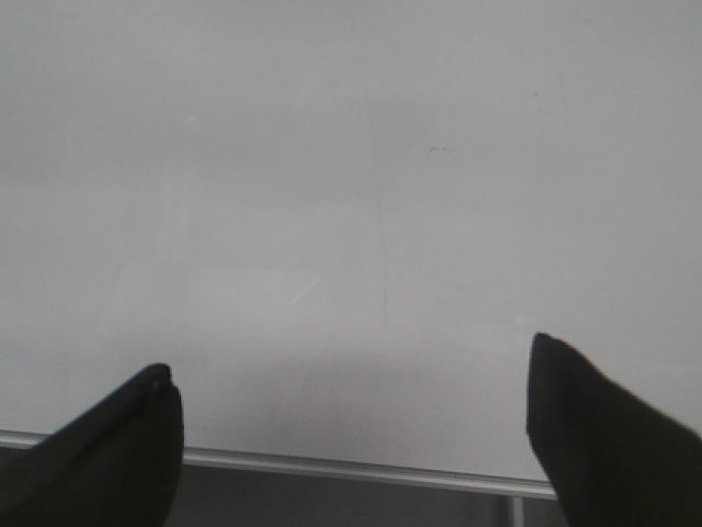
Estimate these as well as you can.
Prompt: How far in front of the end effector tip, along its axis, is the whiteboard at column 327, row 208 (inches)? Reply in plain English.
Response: For the fingertips to be even with the whiteboard at column 327, row 208, the arm must advance 7.7 in.

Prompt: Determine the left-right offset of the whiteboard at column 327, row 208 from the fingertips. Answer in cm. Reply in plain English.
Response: Relative to the jaws, the side-to-side position of the whiteboard at column 327, row 208 is 1.6 cm to the left.

